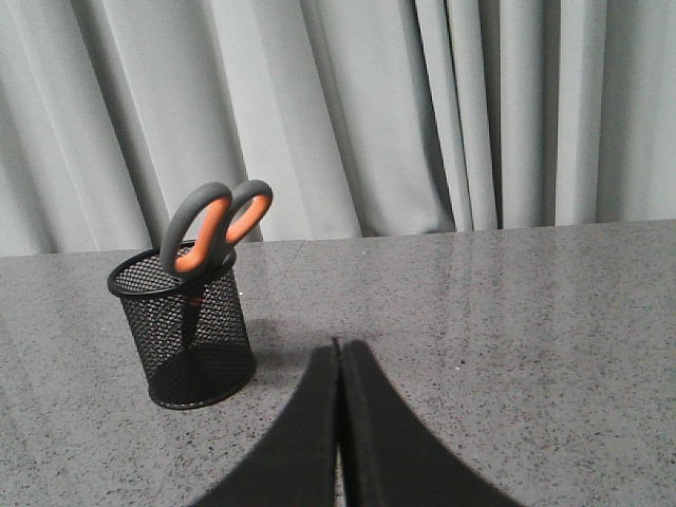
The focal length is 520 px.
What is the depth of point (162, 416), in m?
0.365
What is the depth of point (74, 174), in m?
0.660
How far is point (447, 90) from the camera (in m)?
0.558
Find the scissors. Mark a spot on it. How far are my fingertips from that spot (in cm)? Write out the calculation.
Where the fingertips would meet: pixel (345, 383), depth ≈ 11.7 cm
Scissors: pixel (219, 235), depth ≈ 32.2 cm
Forward = object depth - fingertip depth = 32.2 - 11.7 = 20.5 cm
Right of the fingertips ≈ -7.7 cm
Down from the fingertips ≈ -3.7 cm
Total distance = √(forward² + right² + down²) = √(20.5² + (-7.7)² + (-3.7)²) = 22.2 cm
